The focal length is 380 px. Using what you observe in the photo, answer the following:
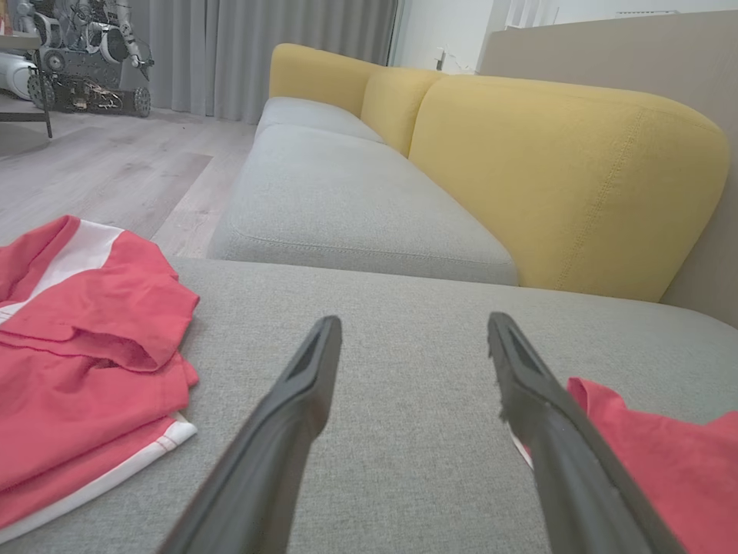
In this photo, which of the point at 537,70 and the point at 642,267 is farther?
the point at 537,70

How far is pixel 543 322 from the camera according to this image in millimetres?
410

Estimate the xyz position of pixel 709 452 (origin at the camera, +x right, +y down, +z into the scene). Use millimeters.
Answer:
(212, 110, 202)

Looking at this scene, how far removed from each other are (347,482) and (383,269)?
45.0 cm

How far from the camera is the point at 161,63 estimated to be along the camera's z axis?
319.3 centimetres

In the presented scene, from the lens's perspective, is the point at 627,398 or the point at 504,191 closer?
the point at 627,398

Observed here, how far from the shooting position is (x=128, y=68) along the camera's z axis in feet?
9.35

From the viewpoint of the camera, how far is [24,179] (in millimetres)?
1493

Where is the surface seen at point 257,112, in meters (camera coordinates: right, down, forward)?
(-0.966, -1.446, 3.481)

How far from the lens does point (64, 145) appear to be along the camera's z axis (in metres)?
1.96

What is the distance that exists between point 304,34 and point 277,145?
2.73 meters

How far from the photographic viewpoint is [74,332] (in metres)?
0.25

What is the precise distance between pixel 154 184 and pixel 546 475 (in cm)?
191.9

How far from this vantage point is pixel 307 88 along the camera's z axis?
2707 mm

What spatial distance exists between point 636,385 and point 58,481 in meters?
0.42

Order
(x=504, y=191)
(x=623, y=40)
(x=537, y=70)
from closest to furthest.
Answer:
(x=504, y=191) → (x=623, y=40) → (x=537, y=70)

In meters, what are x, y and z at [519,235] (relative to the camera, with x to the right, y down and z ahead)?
(0.330, -0.093, 0.799)

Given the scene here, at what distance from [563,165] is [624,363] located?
0.47 metres

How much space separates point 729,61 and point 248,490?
3.552 feet

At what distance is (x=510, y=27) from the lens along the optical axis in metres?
1.54

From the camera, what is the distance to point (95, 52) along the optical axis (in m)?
2.70

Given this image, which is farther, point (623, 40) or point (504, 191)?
point (623, 40)

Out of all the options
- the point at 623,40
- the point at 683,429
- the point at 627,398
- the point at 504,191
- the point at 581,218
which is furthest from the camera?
the point at 623,40
